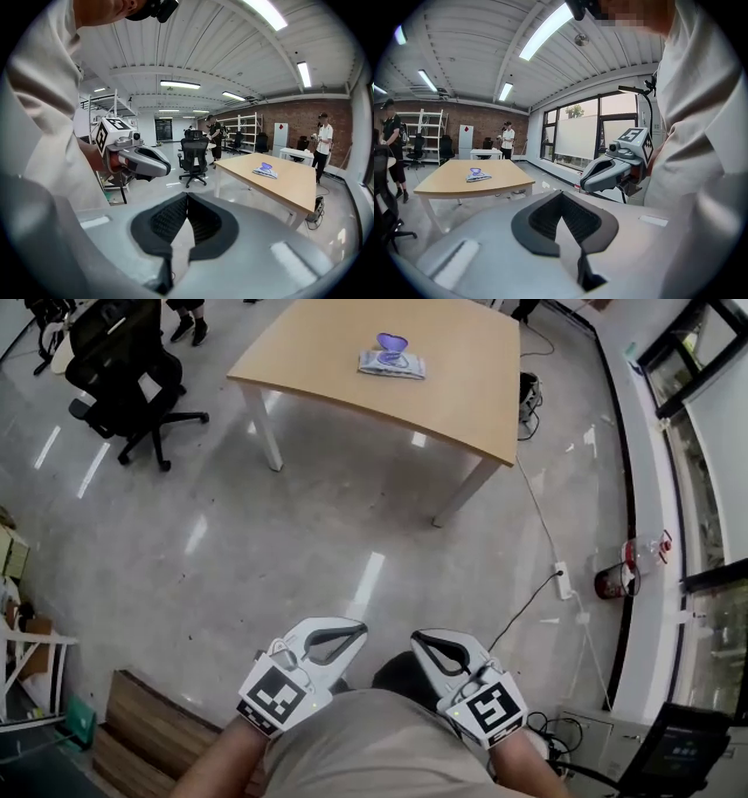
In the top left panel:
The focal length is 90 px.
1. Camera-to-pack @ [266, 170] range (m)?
I'd estimate 0.67m.
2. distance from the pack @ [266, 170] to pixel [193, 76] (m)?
Estimated: 2.89m.
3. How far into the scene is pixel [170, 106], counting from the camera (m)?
The depth is 5.55m.
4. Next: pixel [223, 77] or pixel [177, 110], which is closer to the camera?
Pixel [223, 77], it seems.
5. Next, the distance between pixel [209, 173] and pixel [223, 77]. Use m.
That's roughly 3.25m.
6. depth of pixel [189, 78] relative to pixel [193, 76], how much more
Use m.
Close to 0.39m.
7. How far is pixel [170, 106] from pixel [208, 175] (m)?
Around 5.18m.
